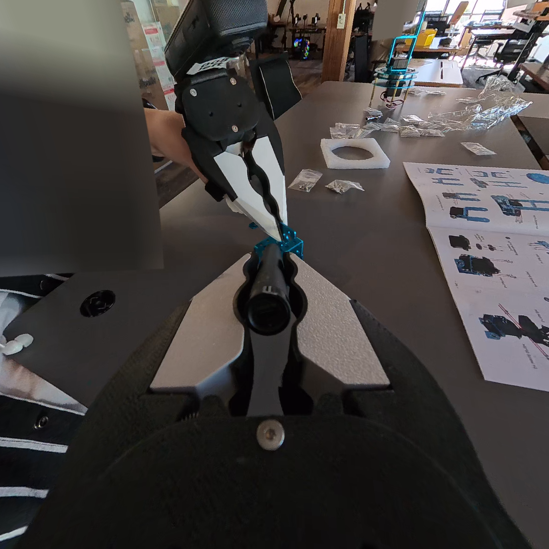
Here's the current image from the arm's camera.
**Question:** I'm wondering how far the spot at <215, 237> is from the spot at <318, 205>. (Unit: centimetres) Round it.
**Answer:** They're about 17 centimetres apart.

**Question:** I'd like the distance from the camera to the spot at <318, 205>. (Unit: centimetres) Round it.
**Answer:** 37 centimetres from the camera.

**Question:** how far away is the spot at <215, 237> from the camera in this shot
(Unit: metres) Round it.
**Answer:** 0.32 metres, roughly.

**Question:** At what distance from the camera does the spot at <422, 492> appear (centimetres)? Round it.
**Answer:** It's roughly 4 centimetres from the lens.

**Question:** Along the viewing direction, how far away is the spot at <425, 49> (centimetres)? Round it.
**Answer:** About 307 centimetres from the camera.

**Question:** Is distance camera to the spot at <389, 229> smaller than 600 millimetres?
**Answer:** yes

